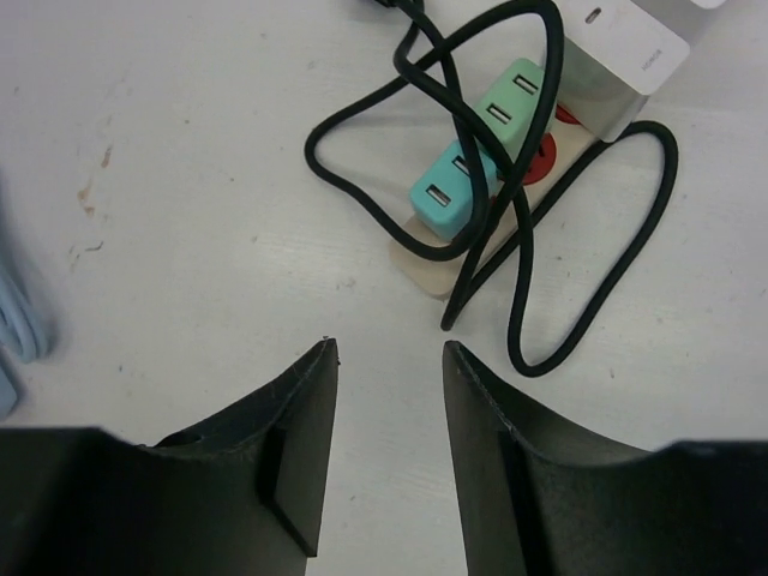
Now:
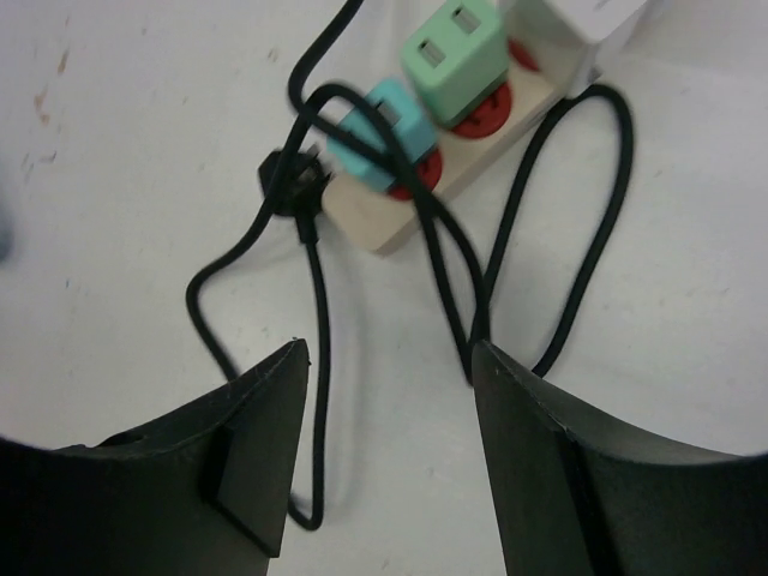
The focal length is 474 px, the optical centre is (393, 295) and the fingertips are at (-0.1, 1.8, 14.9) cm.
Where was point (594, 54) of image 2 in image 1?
[637, 106]
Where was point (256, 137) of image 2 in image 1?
[305, 205]
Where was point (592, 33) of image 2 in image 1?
[642, 87]
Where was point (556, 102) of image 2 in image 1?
[588, 148]
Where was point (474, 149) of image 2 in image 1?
[530, 191]
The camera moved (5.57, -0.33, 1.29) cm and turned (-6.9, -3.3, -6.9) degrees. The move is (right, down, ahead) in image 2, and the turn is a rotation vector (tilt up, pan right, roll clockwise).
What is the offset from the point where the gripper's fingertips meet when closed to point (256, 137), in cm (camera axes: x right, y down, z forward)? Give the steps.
Match in image 1: (305, 205)
Lens distortion: small
Corrected for the turn = (305, 205) rotated by (6.9, 3.3, 6.9) degrees = (346, 137)
Parallax in x = 346 - 256 = 90 px
Pixels from centre = 346 - 393 = -47 px
Depth = (focal length * move right - pixels from centre * move ahead) / parallax = (474 * 5.57 - (-47) * 1.29) / 90 = (2640.18 - (-60.63)) / 90 = 2700.81 / 90 = 30.0 cm
Right of the camera: about -8.8 cm
Down from the camera: about -10.1 cm
From the fingertips = (right, down, depth) - fingertips = (-8.8, -10.1, 30.0) - (-0.1, 1.8, 14.9) = (-8.7, -11.9, 15.1) cm
Would closing now pinch that exact spot? no
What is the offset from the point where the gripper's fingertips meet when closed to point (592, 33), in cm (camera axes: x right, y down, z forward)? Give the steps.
Match in image 1: (642, 87)
Lens distortion: small
Corrected for the turn = (642, 87) rotated by (6.9, 3.3, 6.9) degrees = (724, 43)
Parallax in x = 724 - 592 = 132 px
Pixels from centre = 724 - 393 = 331 px
Depth = (focal length * move right - pixels from centre * move ahead) / parallax = (474 * 5.57 - 331 * 1.29) / 132 = (2640.18 - 426.99) / 132 = 2213.19 / 132 = 16.8 cm
Right of the camera: about 7.1 cm
Down from the camera: about -9.5 cm
From the fingertips = (right, down, depth) - fingertips = (7.1, -9.5, 16.8) - (-0.1, 1.8, 14.9) = (7.2, -11.3, 1.9) cm
Would closing now pinch that exact spot? no
